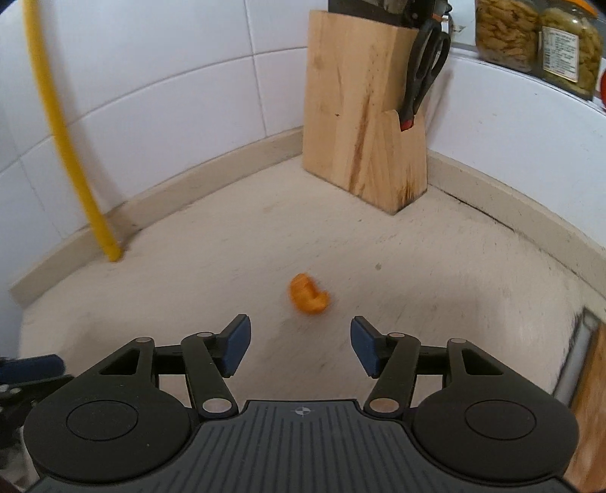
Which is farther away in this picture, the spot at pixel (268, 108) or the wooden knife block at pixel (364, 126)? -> The spot at pixel (268, 108) lies farther out.
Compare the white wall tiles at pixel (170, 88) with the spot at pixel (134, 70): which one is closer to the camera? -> the spot at pixel (134, 70)
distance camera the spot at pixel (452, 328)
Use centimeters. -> 18.7 centimeters.
